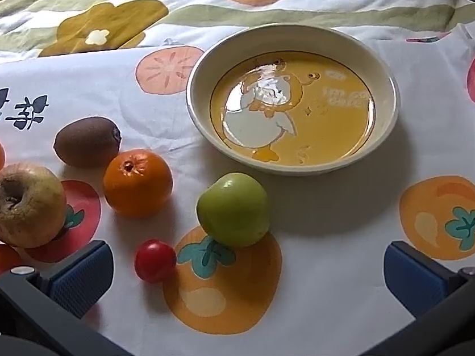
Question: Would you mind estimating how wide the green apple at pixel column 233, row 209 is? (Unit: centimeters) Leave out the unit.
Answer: 5.6

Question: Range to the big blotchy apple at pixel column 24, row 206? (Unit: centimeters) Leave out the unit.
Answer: 29.7

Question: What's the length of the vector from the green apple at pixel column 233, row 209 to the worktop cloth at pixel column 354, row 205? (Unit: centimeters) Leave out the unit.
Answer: 11.1

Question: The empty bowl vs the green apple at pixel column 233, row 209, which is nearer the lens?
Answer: green apple

